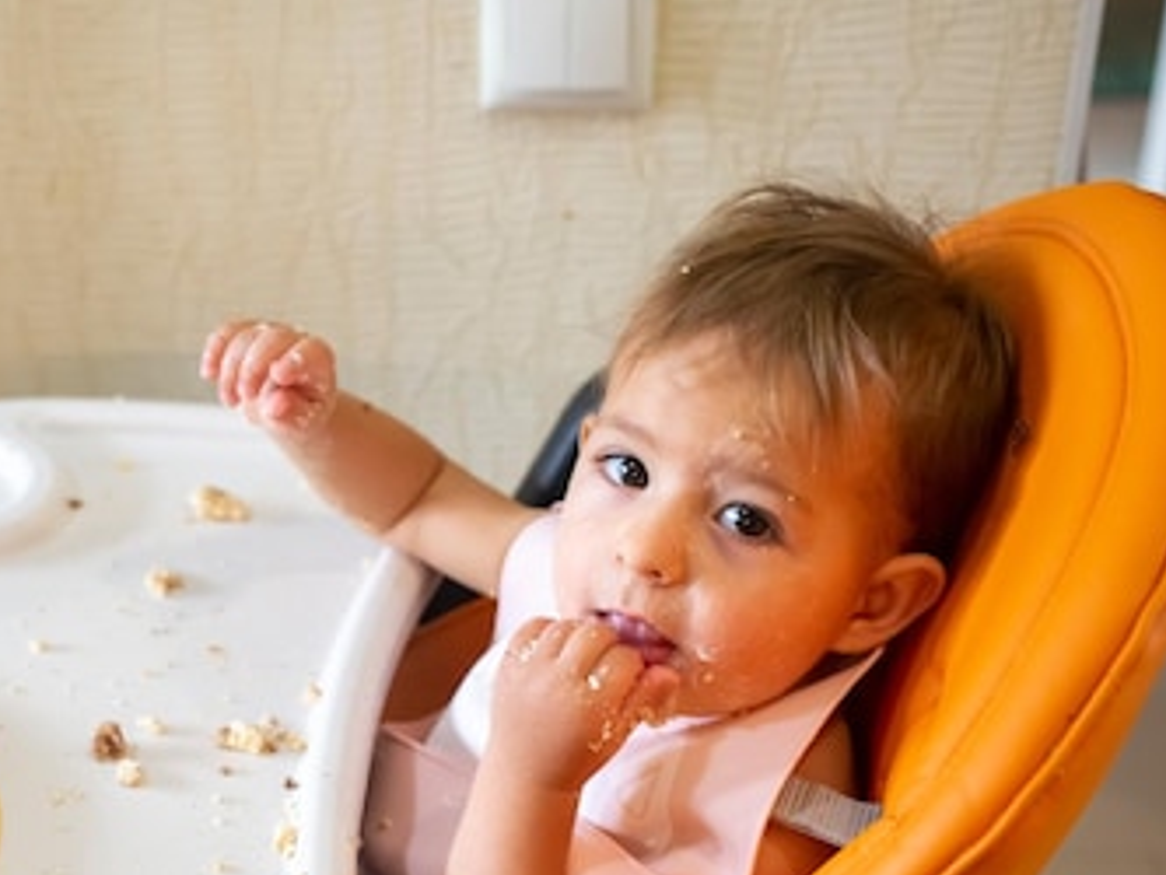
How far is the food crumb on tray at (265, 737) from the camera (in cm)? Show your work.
Endpoints: (216, 742), (301, 737)
Real span ≈ 3.3 cm
Span in the image = √((301 − 216)² + (742 − 737)²) = 85 px
Focal length ≈ 2070 px
Depth = focal length × real span ÷ span in the image = 2070 × 3.3 ÷ 85 = 80.4 cm
